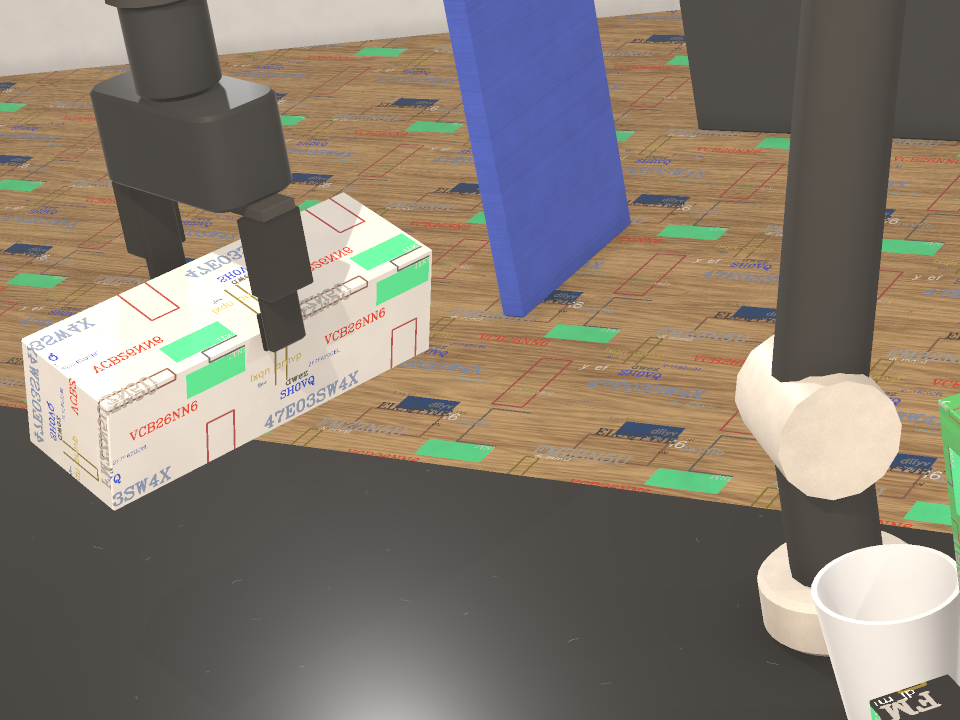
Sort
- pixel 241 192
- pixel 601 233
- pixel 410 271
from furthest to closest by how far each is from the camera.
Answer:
pixel 601 233, pixel 410 271, pixel 241 192

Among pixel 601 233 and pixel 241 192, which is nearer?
pixel 241 192

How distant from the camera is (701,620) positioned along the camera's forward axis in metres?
1.47

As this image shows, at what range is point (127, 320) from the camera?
49.55 inches

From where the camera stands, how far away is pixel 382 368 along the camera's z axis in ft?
4.39

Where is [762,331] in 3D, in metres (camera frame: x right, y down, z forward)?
(0.401, -0.040, 3.515)

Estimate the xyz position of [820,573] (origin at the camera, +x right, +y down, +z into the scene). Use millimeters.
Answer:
(180, 113, 1312)

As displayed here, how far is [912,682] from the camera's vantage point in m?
1.28

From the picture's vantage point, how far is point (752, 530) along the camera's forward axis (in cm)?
155.8

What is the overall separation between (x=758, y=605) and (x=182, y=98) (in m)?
0.49

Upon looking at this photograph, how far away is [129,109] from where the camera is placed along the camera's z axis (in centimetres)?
123.6

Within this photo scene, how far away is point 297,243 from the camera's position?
4.043 feet

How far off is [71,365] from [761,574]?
0.44 meters

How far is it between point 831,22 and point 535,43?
7.847 ft

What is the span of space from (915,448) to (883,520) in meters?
0.18

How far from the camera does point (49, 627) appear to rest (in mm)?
1607

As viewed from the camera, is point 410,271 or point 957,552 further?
point 410,271

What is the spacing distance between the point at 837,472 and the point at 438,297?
247.8 centimetres

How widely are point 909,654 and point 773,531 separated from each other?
0.29m

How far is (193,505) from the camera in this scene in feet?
5.66

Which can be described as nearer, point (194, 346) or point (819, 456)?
point (194, 346)

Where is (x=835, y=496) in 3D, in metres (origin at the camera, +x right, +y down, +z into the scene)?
(0.197, 0.076, 1.372)

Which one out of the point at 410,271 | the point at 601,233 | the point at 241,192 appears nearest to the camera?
the point at 241,192
